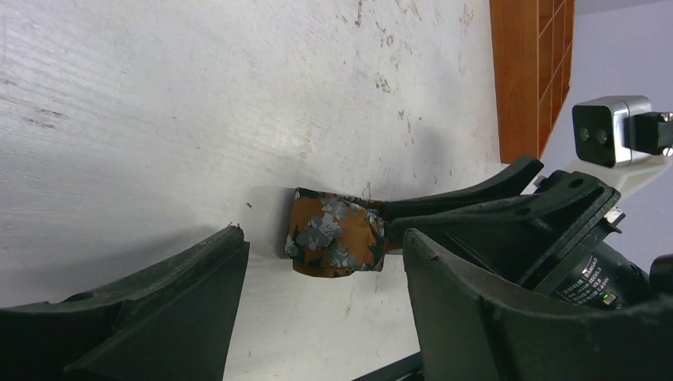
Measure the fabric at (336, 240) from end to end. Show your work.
Physical size ≈ 4.3 cm
Endpoints: (330, 277), (344, 195)
Size in pixels = √((344 − 330)² + (277 − 195)²) = 83 px
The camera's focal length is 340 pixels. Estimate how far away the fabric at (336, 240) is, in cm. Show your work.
Distance from the camera = focal length × physical size ÷ size in pixels = 340 × 4.3 ÷ 83 = 17.6 cm
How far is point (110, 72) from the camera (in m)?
0.121
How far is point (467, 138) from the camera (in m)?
0.391
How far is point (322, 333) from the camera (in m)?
0.235
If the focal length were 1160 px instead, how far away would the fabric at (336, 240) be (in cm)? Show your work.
Distance from the camera = focal length × physical size ÷ size in pixels = 1160 × 4.3 ÷ 83 = 60.1 cm
